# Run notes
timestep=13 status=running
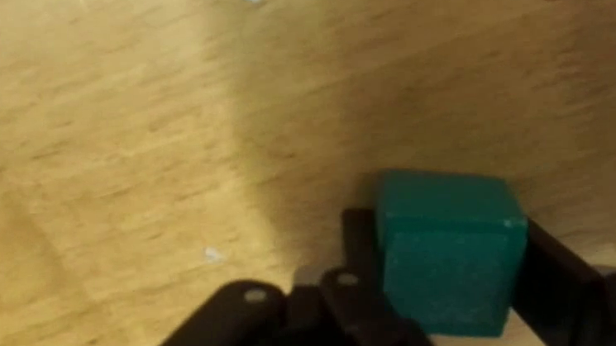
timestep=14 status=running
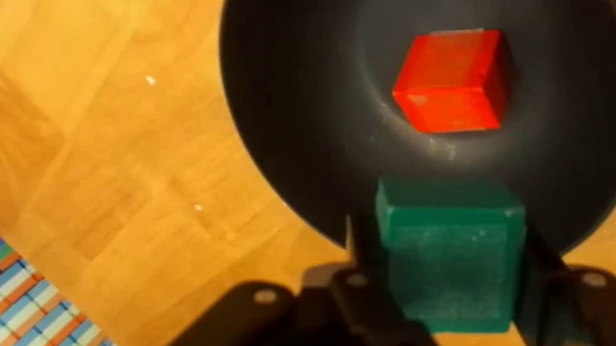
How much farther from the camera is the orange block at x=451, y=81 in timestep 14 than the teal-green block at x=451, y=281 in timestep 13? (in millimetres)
113 mm
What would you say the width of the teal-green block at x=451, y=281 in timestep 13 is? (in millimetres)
roughly 33 mm
